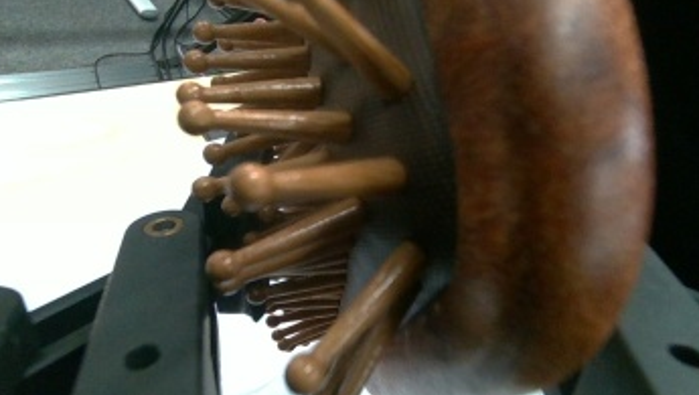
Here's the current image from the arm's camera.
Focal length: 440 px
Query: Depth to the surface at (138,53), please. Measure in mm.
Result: 1345 mm
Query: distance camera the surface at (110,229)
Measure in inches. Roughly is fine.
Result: 12 in
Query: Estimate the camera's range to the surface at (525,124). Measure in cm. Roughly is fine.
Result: 5 cm
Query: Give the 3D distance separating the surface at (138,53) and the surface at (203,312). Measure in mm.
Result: 1509 mm
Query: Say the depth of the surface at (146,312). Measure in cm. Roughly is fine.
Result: 6 cm
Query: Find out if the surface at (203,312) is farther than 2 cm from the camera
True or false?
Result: true
